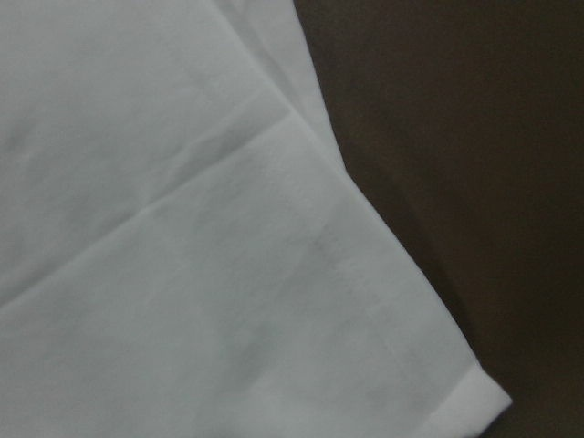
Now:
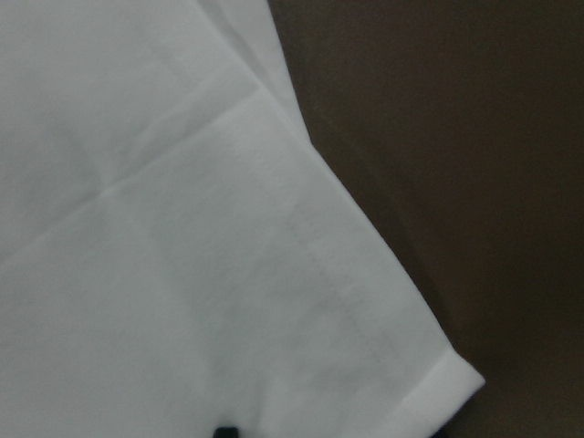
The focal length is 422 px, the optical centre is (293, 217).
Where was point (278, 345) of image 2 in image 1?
[307, 362]
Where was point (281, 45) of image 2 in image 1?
[312, 69]
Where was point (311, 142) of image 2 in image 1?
[343, 165]
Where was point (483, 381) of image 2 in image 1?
[510, 401]
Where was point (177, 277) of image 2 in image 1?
[210, 294]
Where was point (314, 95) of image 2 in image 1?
[343, 118]
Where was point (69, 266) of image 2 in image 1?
[108, 283]
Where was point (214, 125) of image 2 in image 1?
[247, 148]
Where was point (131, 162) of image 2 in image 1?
[168, 183]
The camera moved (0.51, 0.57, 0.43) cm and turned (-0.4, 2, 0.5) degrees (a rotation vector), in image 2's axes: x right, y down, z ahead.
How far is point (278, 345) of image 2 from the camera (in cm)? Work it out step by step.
In image 1: (307, 362)
Lens distortion: small
Corrected for the turn = (307, 362) rotated by (0.4, -2, -0.5) degrees = (293, 359)
Disparity in x = 293 - 278 = 15 px
Pixels from centre = 293 - 293 = 0 px
Depth = (focal length · move right - pixels from centre · move ahead) / disparity = (422 · 0.51 - 0 · 0.43) / 15 = (215.22 - 0) / 15 = 215.22 / 15 = 14.3 cm
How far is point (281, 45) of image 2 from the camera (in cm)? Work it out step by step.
In image 1: (312, 69)
Lens distortion: small
Corrected for the turn = (312, 69) rotated by (0.4, -2, -0.5) degrees = (296, 66)
Disparity in y = 66 - 45 = 21 px
Pixels from centre = 66 - 217 = -151 px
Depth = (focal length · move down - pixels from centre · move ahead) / disparity = (422 · 0.57 - (-151) · 0.43) / 21 = (240.54 - (-64.93)) / 21 = 305.47 / 21 = 14.5 cm
